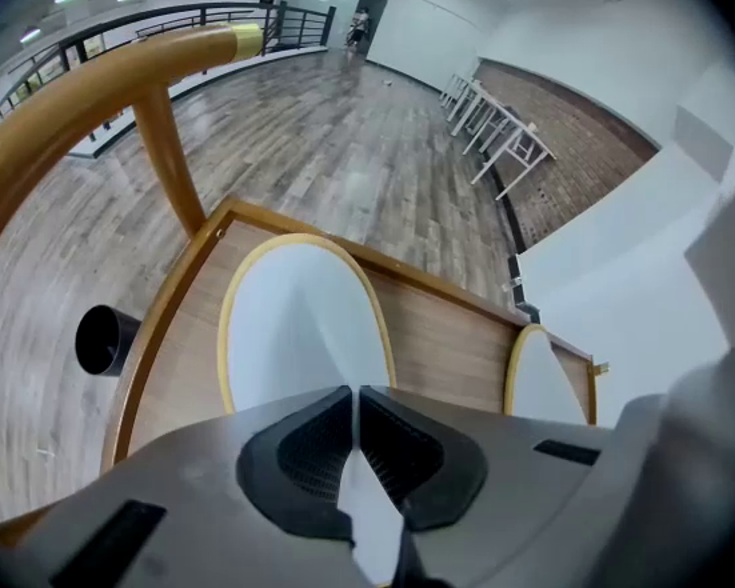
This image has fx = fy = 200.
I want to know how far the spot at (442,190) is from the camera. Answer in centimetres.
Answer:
152.7 cm.
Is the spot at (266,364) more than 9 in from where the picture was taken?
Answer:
No.
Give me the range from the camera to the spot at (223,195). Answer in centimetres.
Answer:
85.1 cm.
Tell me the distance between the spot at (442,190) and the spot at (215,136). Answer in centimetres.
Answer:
179.3 cm.
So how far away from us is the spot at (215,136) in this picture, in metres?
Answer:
0.978 m.
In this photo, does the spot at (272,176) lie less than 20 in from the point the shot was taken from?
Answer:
No.
